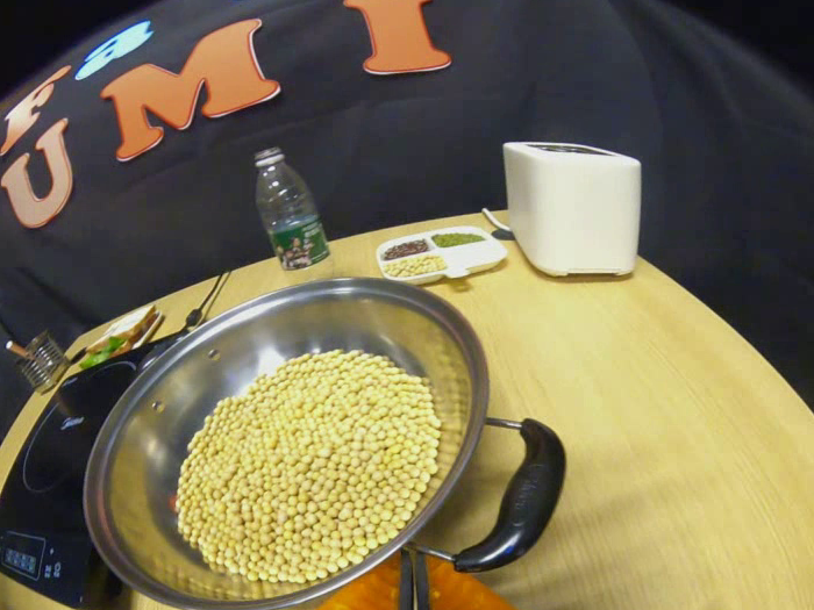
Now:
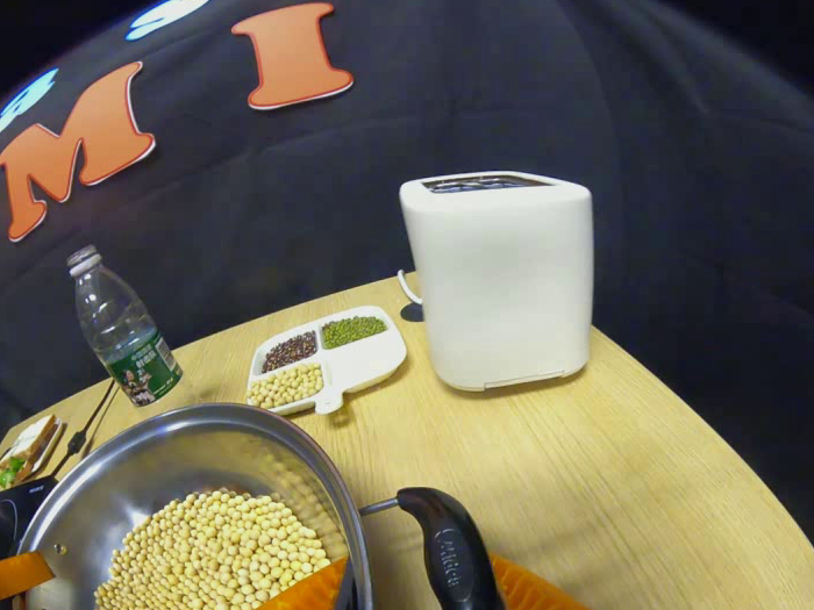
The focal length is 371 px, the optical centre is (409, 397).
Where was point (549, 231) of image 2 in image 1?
[614, 184]
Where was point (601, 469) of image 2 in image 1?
[644, 324]
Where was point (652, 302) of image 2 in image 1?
[684, 261]
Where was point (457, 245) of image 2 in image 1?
[549, 184]
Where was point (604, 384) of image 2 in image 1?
[646, 285]
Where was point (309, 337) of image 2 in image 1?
[421, 242]
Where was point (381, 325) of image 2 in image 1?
[481, 238]
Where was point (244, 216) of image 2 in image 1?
[356, 156]
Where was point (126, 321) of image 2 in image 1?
[297, 206]
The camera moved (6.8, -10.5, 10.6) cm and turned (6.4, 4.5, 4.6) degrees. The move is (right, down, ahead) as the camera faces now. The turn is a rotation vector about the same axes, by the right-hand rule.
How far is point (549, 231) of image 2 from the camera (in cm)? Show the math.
In image 1: (614, 184)
Lens distortion: too large to triangulate
Depth ≈ 17.7 cm
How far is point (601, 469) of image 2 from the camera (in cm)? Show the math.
In image 1: (644, 324)
Lens distortion: too large to triangulate
Depth ≈ 19.1 cm
